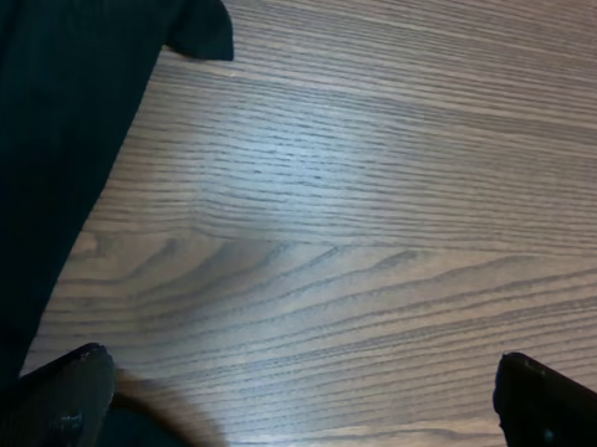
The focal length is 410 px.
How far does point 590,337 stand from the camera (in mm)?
304

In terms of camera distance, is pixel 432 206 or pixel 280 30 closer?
pixel 280 30

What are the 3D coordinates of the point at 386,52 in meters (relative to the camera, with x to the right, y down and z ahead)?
(0.052, -0.101, 0.238)

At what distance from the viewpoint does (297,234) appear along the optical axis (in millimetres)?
238

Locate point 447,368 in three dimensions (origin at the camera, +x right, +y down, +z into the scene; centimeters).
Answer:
(10.3, 10.0, 27.5)

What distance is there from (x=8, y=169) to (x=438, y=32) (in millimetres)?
245

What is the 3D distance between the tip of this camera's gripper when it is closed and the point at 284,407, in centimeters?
17.4

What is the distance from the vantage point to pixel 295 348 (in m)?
0.25

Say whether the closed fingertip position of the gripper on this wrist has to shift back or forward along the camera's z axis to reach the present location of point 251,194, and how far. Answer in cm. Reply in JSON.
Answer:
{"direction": "forward", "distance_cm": 13.4}

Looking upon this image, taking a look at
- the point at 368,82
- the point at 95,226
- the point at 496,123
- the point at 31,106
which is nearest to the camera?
the point at 31,106

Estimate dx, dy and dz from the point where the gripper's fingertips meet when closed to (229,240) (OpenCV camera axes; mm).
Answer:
(-40, -25, 134)

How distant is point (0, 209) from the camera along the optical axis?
0.620ft

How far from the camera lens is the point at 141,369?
22.6 cm

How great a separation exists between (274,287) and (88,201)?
10.9cm

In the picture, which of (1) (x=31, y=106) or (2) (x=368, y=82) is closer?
(1) (x=31, y=106)

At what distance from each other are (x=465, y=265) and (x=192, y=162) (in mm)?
187

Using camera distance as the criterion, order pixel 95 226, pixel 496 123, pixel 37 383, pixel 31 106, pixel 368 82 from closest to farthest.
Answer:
pixel 37 383 → pixel 31 106 → pixel 95 226 → pixel 368 82 → pixel 496 123

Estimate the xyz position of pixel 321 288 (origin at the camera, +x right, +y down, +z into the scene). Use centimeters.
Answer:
(1.4, 4.0, 24.6)

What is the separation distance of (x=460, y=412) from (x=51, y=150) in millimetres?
302

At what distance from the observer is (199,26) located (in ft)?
0.67

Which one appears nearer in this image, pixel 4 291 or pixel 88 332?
pixel 4 291

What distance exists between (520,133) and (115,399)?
300mm

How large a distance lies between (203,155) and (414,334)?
176 mm

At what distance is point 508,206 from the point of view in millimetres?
272

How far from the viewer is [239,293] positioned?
0.23 metres

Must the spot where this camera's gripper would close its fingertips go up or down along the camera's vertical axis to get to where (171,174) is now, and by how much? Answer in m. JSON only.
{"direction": "up", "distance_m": 0.060}

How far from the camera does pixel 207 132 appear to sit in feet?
0.72
